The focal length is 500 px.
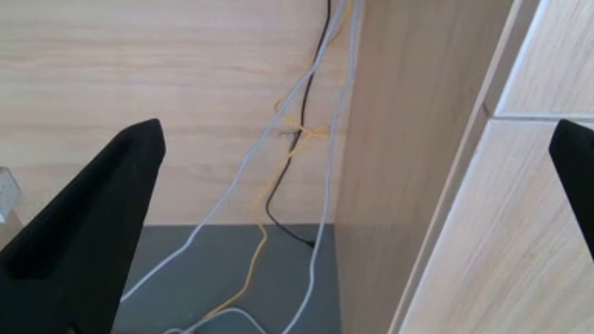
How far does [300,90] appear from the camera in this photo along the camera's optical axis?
102.1 centimetres

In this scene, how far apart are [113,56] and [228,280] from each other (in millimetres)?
580

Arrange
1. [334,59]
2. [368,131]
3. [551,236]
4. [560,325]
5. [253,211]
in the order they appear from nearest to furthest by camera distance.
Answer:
[551,236] → [560,325] → [368,131] → [334,59] → [253,211]

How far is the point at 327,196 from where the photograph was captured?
125.5 centimetres

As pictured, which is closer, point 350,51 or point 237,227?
point 350,51

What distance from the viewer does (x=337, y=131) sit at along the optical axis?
1.094 m

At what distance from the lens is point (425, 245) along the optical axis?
1.793ft

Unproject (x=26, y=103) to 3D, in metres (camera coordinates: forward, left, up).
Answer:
(1.058, 0.533, 0.124)

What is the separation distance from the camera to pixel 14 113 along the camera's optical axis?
1.076 metres

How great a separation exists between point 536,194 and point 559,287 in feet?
0.532

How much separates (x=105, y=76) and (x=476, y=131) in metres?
0.794

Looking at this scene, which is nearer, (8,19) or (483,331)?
(483,331)

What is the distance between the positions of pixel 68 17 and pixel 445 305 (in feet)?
2.549

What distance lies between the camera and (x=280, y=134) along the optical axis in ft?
3.663

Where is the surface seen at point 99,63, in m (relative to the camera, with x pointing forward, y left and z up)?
(0.990, 0.367, 0.192)

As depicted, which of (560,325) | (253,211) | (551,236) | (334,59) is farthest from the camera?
(253,211)

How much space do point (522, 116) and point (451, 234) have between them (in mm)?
158

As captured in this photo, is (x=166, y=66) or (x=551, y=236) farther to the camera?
(x=166, y=66)

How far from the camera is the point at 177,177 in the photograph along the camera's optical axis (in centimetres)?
122.0

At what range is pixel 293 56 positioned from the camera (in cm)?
96.8

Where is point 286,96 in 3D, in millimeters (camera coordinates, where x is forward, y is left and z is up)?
(1040, 17, 139)

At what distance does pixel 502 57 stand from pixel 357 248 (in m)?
0.640

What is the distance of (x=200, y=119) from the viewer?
108.7 cm
